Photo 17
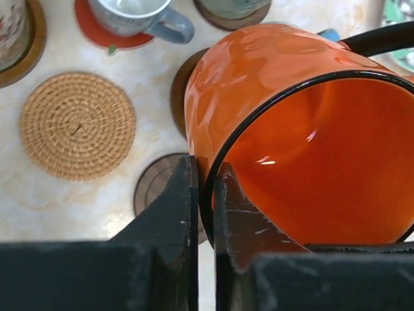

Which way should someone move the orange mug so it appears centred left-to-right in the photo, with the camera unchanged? left
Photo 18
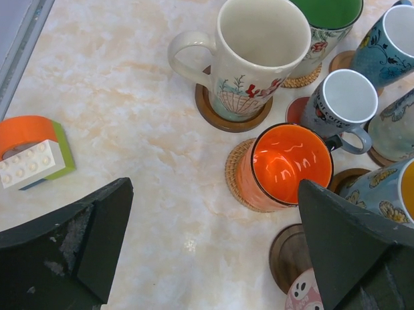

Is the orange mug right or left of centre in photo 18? right
